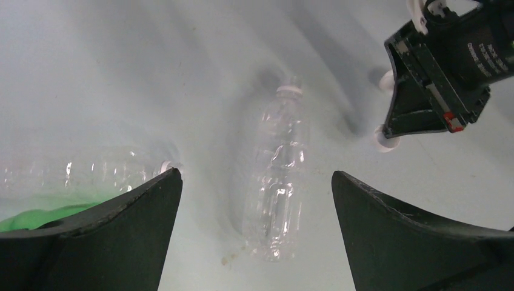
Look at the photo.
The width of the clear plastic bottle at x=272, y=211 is 6 centimeters.
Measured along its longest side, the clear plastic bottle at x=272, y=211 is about 23 centimeters.
